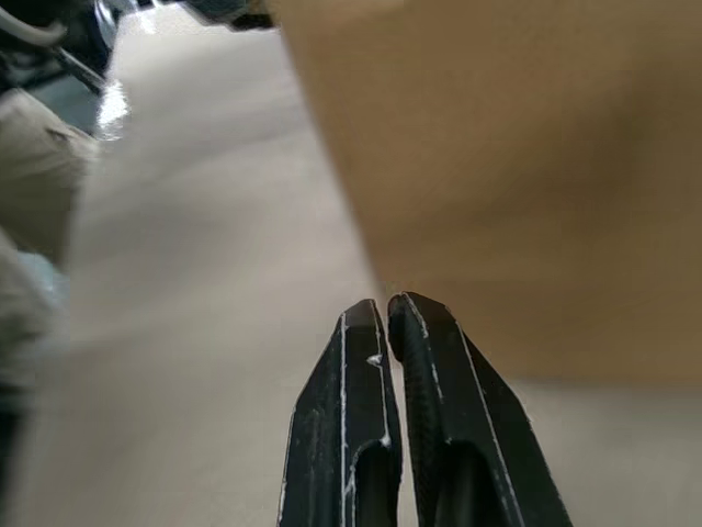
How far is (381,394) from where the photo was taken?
0.065m

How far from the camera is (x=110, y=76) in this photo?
1.438 feet

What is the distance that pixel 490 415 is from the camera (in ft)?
0.206

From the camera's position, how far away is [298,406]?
68mm

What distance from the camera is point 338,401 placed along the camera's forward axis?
64 mm

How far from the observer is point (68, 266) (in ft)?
0.866

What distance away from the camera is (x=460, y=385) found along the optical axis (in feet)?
0.216

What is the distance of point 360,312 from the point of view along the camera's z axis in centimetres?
8.5
